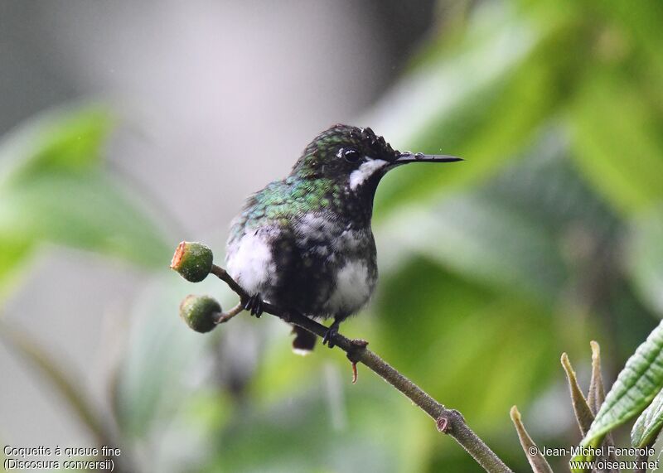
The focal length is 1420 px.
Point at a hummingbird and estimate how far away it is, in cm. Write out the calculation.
Location: (316, 230)
Opposite edges: (258, 315), (370, 129)
Apparent span = √((370 - 258)² + (315 - 129)²) = 217 px
True span ≈ 4.2 cm
Depth = focal length · true span / apparent span = 1420 · 4.2 / 217 = 27.5 cm
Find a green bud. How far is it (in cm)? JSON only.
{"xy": [200, 312], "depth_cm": 25.5}
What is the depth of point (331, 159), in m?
0.275
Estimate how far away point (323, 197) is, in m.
0.274
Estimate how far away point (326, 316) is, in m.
0.288
